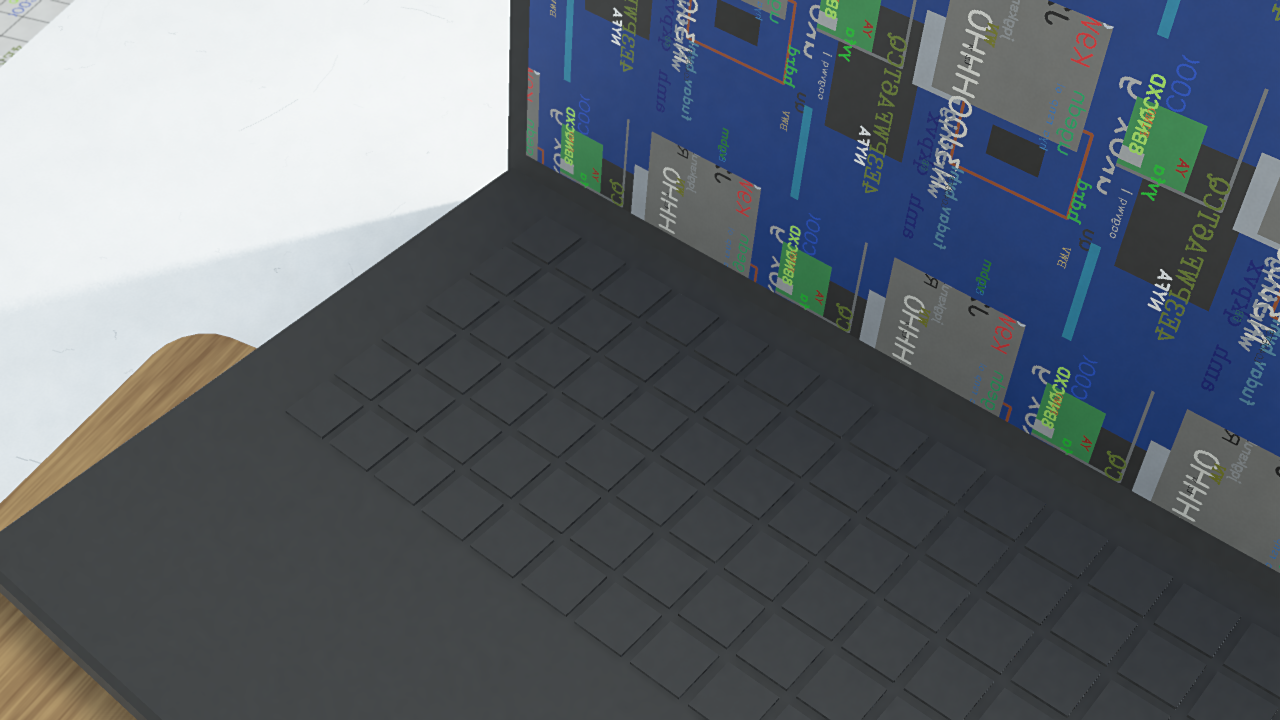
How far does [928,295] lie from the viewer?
43.6cm

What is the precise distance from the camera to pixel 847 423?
0.45 metres

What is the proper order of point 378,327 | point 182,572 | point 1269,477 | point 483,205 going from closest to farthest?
point 1269,477
point 182,572
point 378,327
point 483,205

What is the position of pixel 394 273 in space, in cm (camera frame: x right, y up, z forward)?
(-7.8, 2.7, 49.8)

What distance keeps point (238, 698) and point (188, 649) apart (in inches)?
0.84

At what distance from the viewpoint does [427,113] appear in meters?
0.58

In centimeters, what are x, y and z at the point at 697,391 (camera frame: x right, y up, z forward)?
(1.7, -0.9, 45.9)

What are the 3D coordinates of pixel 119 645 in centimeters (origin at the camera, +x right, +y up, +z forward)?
(-13.4, -7.3, 40.4)

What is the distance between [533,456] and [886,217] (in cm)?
11.9

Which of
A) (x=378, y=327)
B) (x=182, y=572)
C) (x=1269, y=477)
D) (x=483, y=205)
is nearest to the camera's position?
(x=1269, y=477)

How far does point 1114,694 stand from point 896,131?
15.4 cm

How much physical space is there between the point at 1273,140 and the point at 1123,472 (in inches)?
4.22

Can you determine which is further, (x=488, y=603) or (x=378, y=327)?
(x=378, y=327)

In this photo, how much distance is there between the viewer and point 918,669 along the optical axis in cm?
39.4

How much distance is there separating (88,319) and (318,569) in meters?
0.14

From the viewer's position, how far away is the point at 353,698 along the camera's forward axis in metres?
0.39

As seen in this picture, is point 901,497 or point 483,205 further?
point 483,205

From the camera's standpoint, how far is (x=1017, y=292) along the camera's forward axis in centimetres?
41.5

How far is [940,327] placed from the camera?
43.9 centimetres

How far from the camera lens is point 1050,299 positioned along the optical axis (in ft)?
1.34

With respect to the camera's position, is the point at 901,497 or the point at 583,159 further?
the point at 583,159

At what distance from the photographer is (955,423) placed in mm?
450

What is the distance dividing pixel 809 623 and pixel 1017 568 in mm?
58
